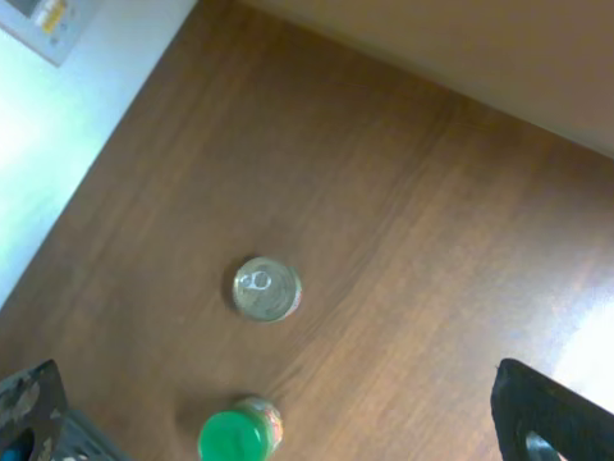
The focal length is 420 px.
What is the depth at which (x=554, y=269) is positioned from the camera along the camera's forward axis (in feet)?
1.48

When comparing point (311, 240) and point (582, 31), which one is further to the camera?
point (311, 240)

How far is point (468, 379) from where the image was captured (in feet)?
1.46

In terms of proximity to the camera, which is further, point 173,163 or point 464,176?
point 173,163

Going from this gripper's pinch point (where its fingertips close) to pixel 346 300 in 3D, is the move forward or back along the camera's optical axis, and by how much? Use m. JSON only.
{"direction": "forward", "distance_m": 0.392}

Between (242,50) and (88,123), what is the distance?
0.24 m

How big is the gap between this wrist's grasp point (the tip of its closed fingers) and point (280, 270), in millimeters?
382

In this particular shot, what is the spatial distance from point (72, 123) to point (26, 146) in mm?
67

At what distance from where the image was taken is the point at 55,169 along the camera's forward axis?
55.1 centimetres

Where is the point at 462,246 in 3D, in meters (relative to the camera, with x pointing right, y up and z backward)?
(0.172, -0.018, -0.472)

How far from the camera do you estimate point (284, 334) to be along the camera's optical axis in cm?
49.3

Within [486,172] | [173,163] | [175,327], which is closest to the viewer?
[486,172]

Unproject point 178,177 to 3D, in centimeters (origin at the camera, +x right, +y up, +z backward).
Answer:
(-17.8, 7.3, -56.4)

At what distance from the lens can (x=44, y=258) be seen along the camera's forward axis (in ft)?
1.93

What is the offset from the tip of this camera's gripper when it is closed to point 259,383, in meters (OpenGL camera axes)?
(-0.051, -0.146, -0.394)

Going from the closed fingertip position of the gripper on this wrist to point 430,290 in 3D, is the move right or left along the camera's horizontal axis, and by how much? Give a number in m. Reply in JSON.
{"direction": "right", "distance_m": 0.142}

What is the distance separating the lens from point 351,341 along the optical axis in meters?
0.48

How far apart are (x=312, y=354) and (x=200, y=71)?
1.380 ft

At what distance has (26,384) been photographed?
0.257 ft

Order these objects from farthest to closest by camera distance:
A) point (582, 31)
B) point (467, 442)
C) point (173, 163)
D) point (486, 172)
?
point (173, 163), point (486, 172), point (467, 442), point (582, 31)

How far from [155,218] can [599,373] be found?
1.765 ft

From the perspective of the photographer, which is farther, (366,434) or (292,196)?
(292,196)

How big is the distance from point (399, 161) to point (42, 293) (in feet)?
1.73

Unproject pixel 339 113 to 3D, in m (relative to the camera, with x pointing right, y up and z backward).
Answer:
(0.041, 0.149, -0.532)

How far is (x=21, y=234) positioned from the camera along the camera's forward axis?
0.56 m

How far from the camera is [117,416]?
51.7cm

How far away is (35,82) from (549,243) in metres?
0.61
